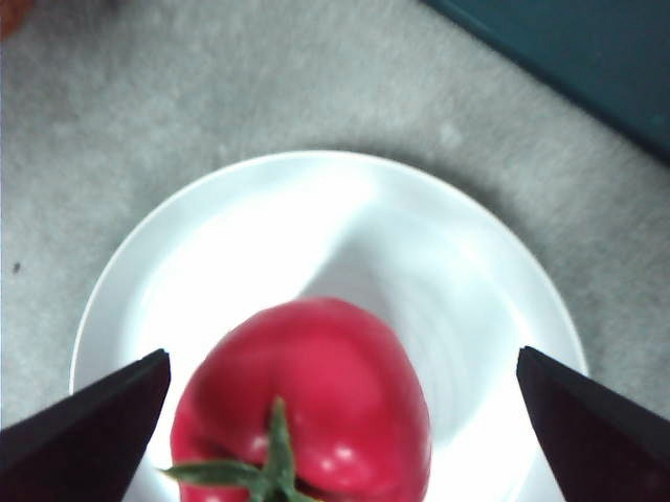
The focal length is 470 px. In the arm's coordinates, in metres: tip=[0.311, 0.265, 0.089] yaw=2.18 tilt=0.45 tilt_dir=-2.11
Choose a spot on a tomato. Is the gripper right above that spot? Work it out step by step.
Tomato: pixel (319, 355)
Spot straight below the gripper: (347, 362)
Error right in the picture ≈ -0.006 m
Error up in the picture ≈ 0.003 m
Picture right, in the arm's axes = (cos(yaw), sin(yaw)) = (cos(2.18), sin(2.18)) = (-0.572, 0.820)
Picture up, in the arm's axes = (-sin(yaw), cos(yaw)) = (-0.820, -0.572)
Move = error right · picture right + error up · picture up = -0.006 · (-0.572, 0.820) + 0.003 · (-0.820, -0.572) = (0.001, -0.007) m
Target = tip + move = (0.311, 0.265) + (0.001, -0.007) = (0.312, 0.258) m
Length of the move = √(0.001² + (-0.007)²) = 0.007 m
Lined up (within 0.02 m)? 0.007 < 0.02, so yes
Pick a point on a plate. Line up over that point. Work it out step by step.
Plate: pixel (366, 230)
Spot straight below the gripper: (347, 362)
Error right in the picture ≈ -0.003 m
Error up in the picture ≈ 0.038 m
Picture right, in the arm's axes = (cos(yaw), sin(yaw)) = (cos(2.18), sin(2.18)) = (-0.572, 0.820)
Picture up, in the arm's axes = (-sin(yaw), cos(yaw)) = (-0.820, -0.572)
Move = error right · picture right + error up · picture up = -0.003 · (-0.572, 0.820) + 0.038 · (-0.820, -0.572) = (-0.029, -0.024) m
Target = tip + move = (0.311, 0.265) + (-0.029, -0.024) = (0.282, 0.241) m
Length of the move = √((-0.029)² + (-0.024)²) = 0.038 m
Lined up before moving (within 0.02 m)? 0.038 ≥ 0.02, so no
